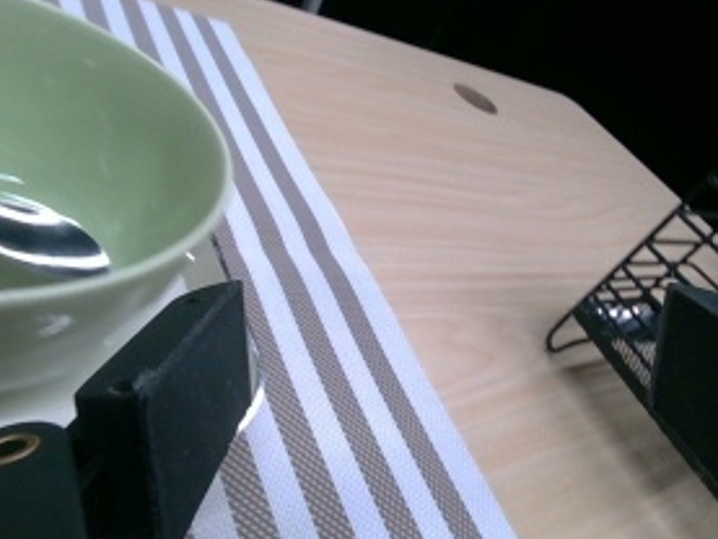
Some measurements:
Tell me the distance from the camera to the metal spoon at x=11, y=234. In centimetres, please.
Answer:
16.9 cm.
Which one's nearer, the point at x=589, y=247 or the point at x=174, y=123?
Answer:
The point at x=174, y=123.
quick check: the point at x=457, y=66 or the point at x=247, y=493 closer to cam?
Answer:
The point at x=247, y=493.
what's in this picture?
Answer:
a close-up from a gripper over a light wooden table, with a green bowl holding a shiny metal utensil on a striped mat and a black wire rack off to the right.
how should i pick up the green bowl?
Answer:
grip it by the rim and keep it level.
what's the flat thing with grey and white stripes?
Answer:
it's a woven placemat lying on the table.
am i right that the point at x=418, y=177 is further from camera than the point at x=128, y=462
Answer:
Yes.
